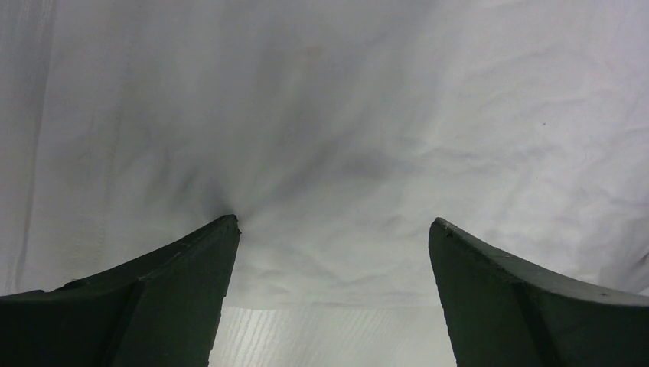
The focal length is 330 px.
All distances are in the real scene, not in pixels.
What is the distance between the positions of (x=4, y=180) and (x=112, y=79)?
0.172ft

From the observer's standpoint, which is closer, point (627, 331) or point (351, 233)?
point (627, 331)

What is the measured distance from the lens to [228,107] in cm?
13.1

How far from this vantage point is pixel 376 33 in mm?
139

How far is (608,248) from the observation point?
0.968 feet

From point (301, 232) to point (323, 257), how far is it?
0.073 ft

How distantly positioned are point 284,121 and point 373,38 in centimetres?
5.2

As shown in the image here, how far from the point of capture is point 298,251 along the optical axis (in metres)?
0.174

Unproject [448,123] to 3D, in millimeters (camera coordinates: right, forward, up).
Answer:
(62, 172, 31)

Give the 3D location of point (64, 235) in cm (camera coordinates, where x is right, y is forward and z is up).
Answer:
(-10.5, 12.9, -2.0)

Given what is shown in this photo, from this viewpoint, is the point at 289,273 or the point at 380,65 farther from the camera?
the point at 289,273

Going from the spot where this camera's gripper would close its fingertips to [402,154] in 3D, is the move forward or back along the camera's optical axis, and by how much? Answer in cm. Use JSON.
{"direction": "forward", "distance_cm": 2.1}

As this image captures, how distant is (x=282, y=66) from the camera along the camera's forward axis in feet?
0.431

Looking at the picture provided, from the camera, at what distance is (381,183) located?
0.570 ft

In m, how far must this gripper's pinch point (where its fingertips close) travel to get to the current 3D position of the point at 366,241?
0.045

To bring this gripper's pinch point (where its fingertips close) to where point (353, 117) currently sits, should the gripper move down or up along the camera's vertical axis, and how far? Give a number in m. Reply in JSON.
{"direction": "up", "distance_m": 0.050}

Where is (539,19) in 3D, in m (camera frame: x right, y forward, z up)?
(0.105, 0.164, 0.082)

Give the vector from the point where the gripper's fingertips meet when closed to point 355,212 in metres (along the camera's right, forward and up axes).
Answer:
(0.013, 0.027, 0.004)

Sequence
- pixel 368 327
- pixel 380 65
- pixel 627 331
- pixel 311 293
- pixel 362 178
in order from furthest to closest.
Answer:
1. pixel 368 327
2. pixel 311 293
3. pixel 362 178
4. pixel 380 65
5. pixel 627 331

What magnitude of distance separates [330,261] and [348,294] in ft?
0.103

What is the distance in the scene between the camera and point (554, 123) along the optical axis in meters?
0.200

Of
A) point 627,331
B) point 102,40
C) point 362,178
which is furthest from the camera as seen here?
point 362,178

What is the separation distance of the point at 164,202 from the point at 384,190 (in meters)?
0.106

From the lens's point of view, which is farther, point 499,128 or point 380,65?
point 499,128

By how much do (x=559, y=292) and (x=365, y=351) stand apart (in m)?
0.191

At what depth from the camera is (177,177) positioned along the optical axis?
0.445ft

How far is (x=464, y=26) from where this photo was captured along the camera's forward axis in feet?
0.497
